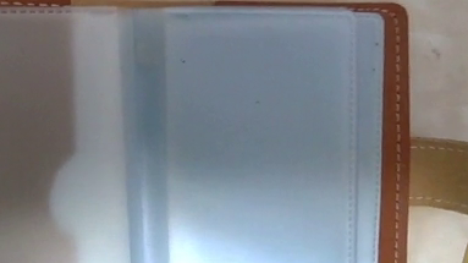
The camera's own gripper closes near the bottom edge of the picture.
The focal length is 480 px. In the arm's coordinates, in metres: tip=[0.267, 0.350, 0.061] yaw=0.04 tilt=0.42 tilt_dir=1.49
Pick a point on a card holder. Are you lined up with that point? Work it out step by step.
Card holder: pixel (188, 153)
Where the gripper would land: (218, 199)
Gap right in the image: about -0.008 m
Gap up in the image: about 0.013 m
Image right, in the arm's axes = (cos(yaw), sin(yaw)) = (cos(0.04), sin(0.04)) = (0.999, 0.040)
Image up, in the arm's axes = (-sin(yaw), cos(yaw)) = (-0.040, 0.999)
Move = gap right * image right + gap up * image up = -0.008 * (0.999, 0.040) + 0.013 * (-0.040, 0.999) = (-0.009, 0.013) m
Goal = tip + move = (0.267, 0.350) + (-0.009, 0.013) = (0.258, 0.363) m
Length of the move = sqrt((-0.009)^2 + 0.013^2) = 0.016 m
Lined up (within 0.02 m)? 0.016 < 0.02, so yes
